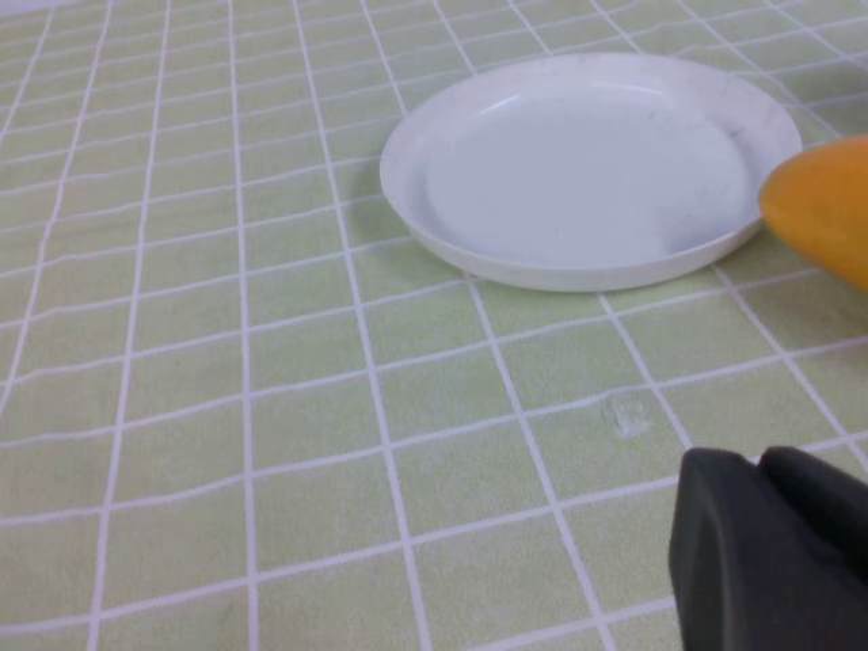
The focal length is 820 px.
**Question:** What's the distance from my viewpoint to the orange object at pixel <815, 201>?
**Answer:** 11.4 inches

